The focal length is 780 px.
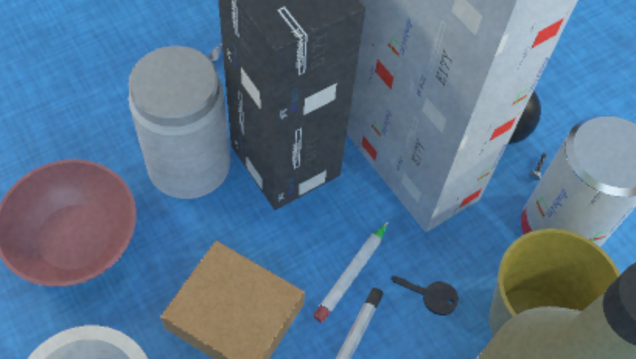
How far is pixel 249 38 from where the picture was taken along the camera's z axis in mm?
497

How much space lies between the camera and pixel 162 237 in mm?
633

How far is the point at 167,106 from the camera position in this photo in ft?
1.797

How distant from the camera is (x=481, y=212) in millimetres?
659

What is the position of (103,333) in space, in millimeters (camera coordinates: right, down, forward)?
(-150, 108, 542)

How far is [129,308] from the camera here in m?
0.602

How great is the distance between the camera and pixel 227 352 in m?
0.559

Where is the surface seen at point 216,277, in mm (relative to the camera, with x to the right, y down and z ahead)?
(-76, 74, 587)

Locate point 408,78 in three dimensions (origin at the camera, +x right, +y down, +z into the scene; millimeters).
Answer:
(62, -70, 545)

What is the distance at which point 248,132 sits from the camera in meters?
0.607

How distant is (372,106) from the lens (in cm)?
61.7

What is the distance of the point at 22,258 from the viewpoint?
1.972ft
